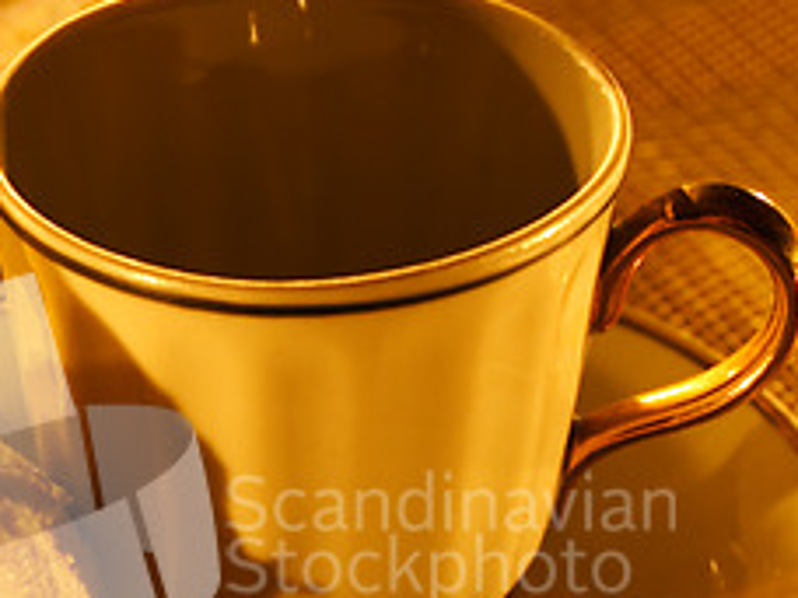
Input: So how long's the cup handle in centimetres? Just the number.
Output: 4.3
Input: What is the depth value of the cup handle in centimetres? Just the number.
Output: 35.3
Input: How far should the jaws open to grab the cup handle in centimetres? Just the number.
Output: 2.5
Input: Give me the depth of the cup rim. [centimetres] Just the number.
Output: 30.8
